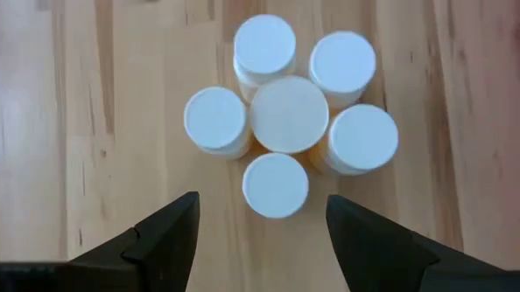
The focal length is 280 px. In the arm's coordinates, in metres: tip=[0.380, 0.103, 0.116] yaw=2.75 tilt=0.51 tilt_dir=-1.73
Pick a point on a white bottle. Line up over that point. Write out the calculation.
White bottle: pixel (263, 38)
Where the gripper would land: (271, 207)
Offset right in the image ≈ -0.002 m
Offset up in the image ≈ 0.094 m
Image right, in the arm's axes = (cos(yaw), sin(yaw)) = (cos(2.75), sin(2.75)) = (-0.924, 0.382)
Image up, in the arm's axes = (-sin(yaw), cos(yaw)) = (-0.382, -0.924)
Move = offset right × image right + offset up × image up = -0.002 × (-0.924, 0.382) + 0.094 × (-0.382, -0.924) = (-0.034, -0.088) m
Target = tip + move = (0.380, 0.103) + (-0.034, -0.088) = (0.346, 0.015) m
Length of the move = √((-0.034)² + (-0.088)²) = 0.094 m
Lined up before the move (within 0.02 m)? 0.094 ≥ 0.02, so no
